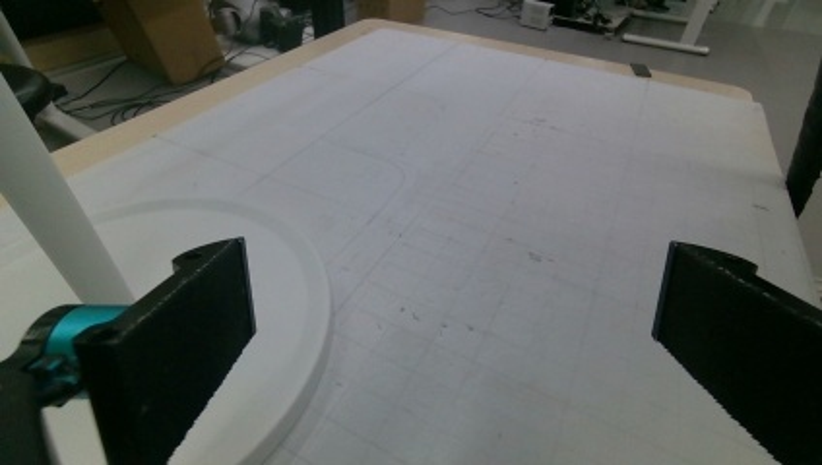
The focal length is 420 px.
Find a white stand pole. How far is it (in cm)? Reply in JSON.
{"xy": [35, 188], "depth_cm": 15.4}
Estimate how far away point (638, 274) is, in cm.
26.6
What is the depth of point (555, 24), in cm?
293.9
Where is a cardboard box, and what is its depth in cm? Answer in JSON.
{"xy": [161, 28], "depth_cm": 164.5}
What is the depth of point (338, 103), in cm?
43.7
